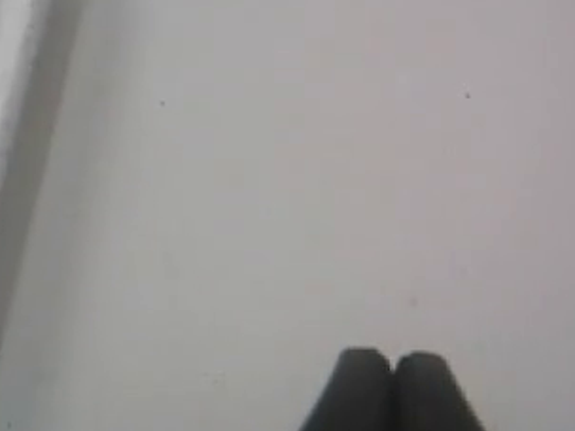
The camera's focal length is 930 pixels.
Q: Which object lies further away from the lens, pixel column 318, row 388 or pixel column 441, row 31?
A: pixel column 441, row 31
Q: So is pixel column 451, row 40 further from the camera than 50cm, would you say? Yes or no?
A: No
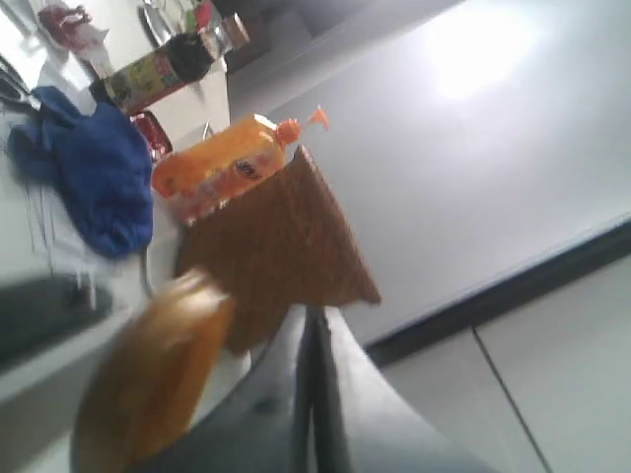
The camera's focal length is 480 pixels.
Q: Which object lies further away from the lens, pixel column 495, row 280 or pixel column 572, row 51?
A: pixel column 572, row 51
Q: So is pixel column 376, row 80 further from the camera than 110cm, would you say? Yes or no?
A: Yes
